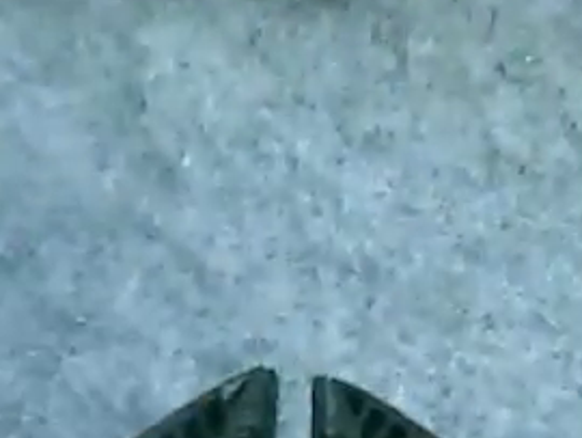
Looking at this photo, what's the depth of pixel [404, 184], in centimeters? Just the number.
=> 15.2
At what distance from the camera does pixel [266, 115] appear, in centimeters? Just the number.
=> 15.1
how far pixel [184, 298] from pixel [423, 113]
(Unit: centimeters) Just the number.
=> 4.9
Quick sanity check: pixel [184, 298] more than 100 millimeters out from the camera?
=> Yes
